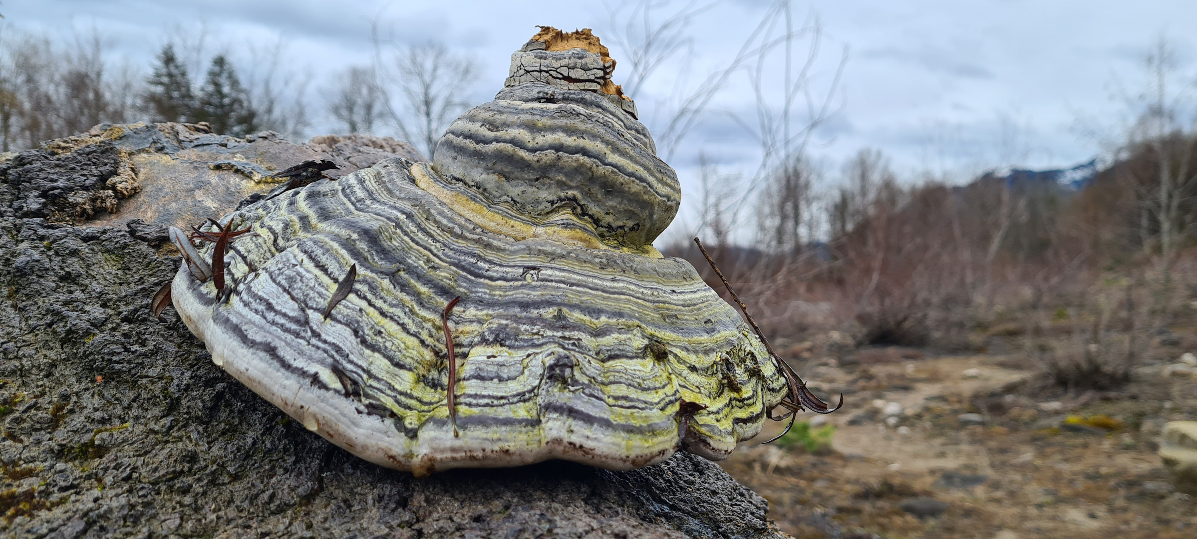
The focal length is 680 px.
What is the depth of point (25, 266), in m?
0.214
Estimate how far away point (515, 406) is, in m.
0.163
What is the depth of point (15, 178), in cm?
24.6
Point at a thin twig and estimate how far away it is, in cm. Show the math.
Pixel: (792, 379)
Edges: (699, 240), (816, 412)
Apparent size = sqrt((816 - 699)^2 + (412 - 240)^2) = 208 px
Real size: about 6.8 cm
Depth = focal length * real size / apparent size = 680 * 6.8 / 208 = 22.2 cm
